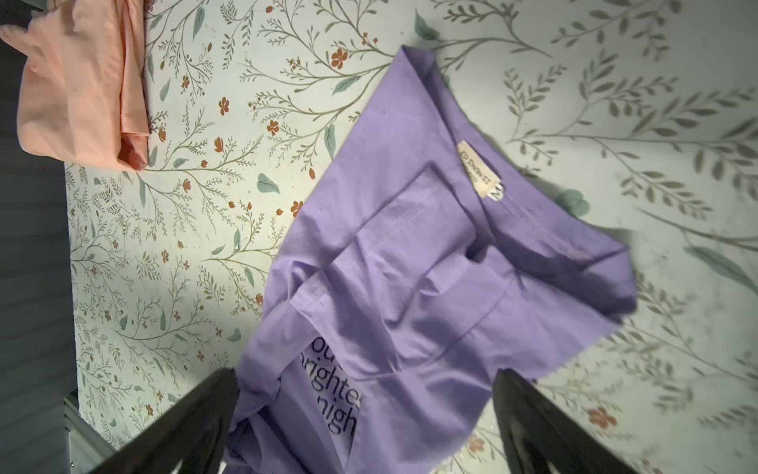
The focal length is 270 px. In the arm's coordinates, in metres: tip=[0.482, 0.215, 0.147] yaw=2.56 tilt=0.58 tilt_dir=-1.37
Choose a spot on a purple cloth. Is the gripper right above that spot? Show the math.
Purple cloth: at (443, 285)
Spot straight below the gripper: (432, 287)
Offset right in the image ≈ 0.008 m
Offset up in the image ≈ 0.002 m
Image right, in the arm's axes = (cos(yaw), sin(yaw)) = (cos(2.56), sin(2.56)) = (-0.836, 0.549)
Image up, in the arm's axes = (-sin(yaw), cos(yaw)) = (-0.549, -0.836)
Move = offset right × image right + offset up × image up = 0.008 × (-0.836, 0.549) + 0.002 × (-0.549, -0.836) = (-0.008, 0.003) m
Target = tip + move = (0.482, 0.215) + (-0.008, 0.003) = (0.474, 0.218) m
Length of the move = √((-0.008)² + 0.003²) = 0.009 m
Lined up (within 0.02 m)? 0.009 < 0.02, so yes
